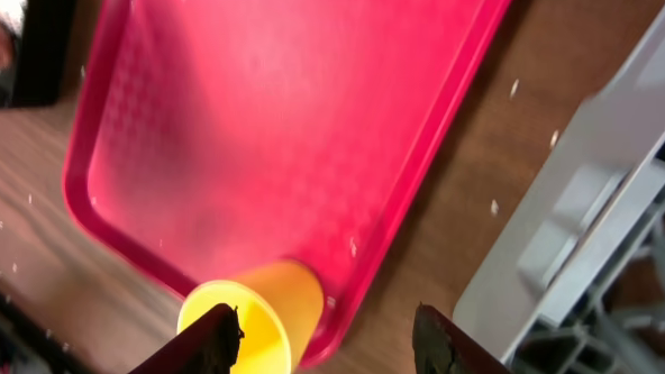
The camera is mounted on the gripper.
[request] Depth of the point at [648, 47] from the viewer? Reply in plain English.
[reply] It's about 16.8 cm away.
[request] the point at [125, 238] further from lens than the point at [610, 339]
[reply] yes
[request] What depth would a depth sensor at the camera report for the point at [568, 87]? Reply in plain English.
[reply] I'd estimate 21.6 cm.
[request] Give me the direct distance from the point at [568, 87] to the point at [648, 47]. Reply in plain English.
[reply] roughly 4.8 cm
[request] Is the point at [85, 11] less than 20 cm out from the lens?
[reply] no
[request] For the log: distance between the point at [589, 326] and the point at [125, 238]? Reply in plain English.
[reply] The distance is about 36.4 cm.
